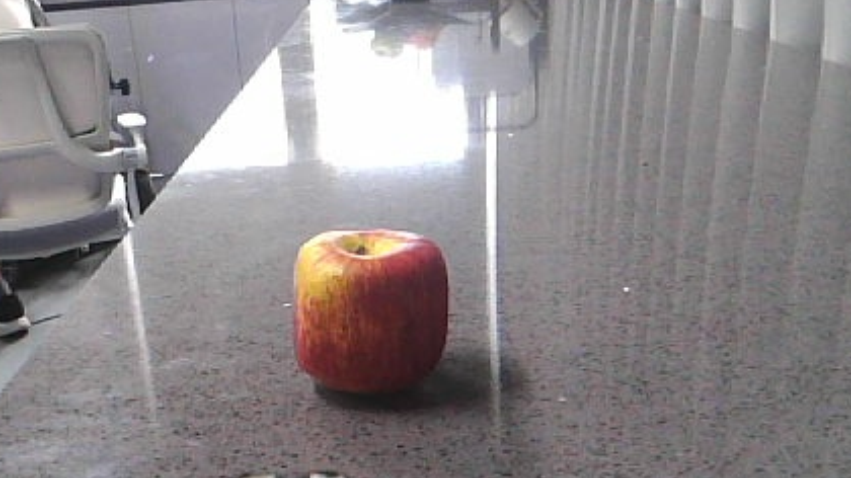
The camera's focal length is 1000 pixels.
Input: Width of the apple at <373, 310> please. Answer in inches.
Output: Somewhere near 2.5in.
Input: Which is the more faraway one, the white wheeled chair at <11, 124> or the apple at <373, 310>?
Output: I think the white wheeled chair.
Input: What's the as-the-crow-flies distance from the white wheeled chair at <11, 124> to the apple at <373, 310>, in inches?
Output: Approximately 73.4in.
